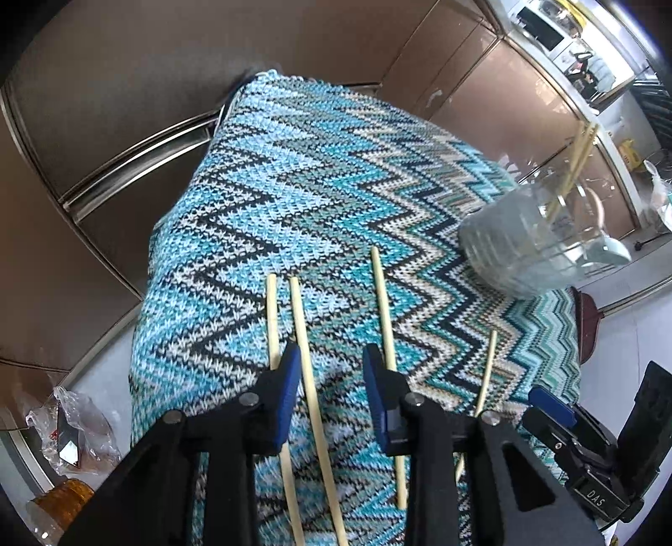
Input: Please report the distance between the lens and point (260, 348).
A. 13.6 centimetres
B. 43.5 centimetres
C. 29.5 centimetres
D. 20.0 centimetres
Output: A. 13.6 centimetres
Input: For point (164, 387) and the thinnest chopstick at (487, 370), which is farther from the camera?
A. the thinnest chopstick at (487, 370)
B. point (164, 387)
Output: A. the thinnest chopstick at (487, 370)
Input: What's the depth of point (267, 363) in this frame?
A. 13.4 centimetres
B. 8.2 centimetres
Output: A. 13.4 centimetres
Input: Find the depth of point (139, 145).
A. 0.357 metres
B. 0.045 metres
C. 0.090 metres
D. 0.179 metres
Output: D. 0.179 metres
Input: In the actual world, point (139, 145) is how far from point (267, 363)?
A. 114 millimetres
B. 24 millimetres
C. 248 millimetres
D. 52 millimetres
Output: C. 248 millimetres
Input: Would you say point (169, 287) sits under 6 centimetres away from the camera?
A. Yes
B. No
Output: B. No
